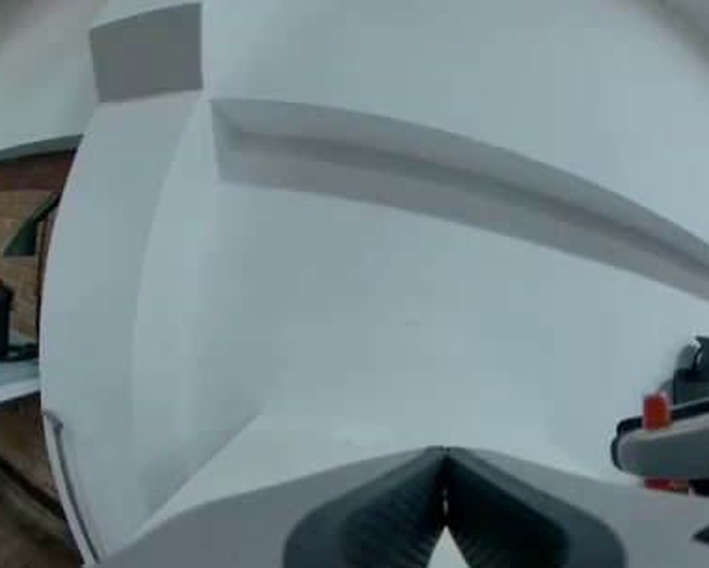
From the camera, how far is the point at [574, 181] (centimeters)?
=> Maybe 56.3 cm.
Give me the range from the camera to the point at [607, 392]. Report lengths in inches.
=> 24.0 in.
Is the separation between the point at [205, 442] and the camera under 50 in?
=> yep
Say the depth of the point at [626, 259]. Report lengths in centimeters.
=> 64.4 cm from the camera.
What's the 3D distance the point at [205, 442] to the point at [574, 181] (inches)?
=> It's about 47.9 in.
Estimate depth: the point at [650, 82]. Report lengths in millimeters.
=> That's 539 mm.
